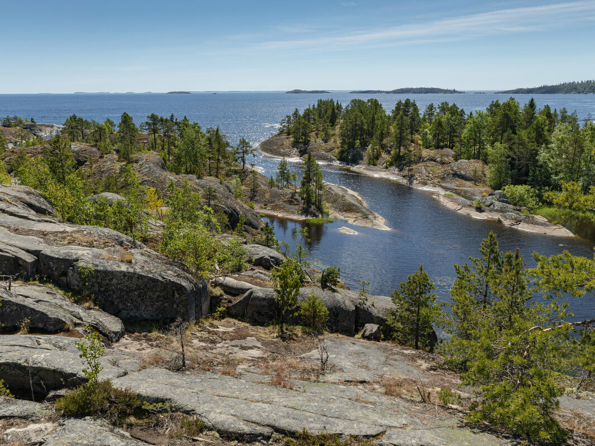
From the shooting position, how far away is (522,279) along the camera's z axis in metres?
20.7

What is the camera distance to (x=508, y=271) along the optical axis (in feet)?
71.3

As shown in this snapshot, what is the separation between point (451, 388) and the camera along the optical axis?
18473 millimetres

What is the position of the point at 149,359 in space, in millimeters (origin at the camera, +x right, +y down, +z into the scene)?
(-6311, 5817, 15170)

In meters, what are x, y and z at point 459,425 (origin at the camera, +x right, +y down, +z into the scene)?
(6.04, 7.55, 13.51)

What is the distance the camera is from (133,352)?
1596 cm

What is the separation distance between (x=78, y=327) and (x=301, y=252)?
28.9m

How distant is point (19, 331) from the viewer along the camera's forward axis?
13904 millimetres

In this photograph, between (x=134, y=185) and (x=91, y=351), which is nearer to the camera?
(x=91, y=351)

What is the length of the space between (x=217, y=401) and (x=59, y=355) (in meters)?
5.66

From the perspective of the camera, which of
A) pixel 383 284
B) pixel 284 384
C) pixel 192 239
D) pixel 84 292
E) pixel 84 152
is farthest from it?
pixel 84 152

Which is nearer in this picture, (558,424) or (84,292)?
(558,424)

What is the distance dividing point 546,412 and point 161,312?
17657 millimetres

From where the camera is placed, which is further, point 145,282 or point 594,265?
point 145,282

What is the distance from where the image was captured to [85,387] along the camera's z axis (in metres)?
10.9

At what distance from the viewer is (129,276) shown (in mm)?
18961

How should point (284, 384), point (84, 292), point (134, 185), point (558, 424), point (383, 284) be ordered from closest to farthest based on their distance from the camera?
point (558, 424)
point (284, 384)
point (84, 292)
point (134, 185)
point (383, 284)

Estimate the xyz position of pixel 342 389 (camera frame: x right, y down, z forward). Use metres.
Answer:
(1.96, 7.28, 15.73)

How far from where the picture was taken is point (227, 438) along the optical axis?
10676 millimetres

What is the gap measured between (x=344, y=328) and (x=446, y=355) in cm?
839

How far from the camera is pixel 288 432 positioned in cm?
1103

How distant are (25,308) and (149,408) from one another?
7490mm

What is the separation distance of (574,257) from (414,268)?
1718 inches
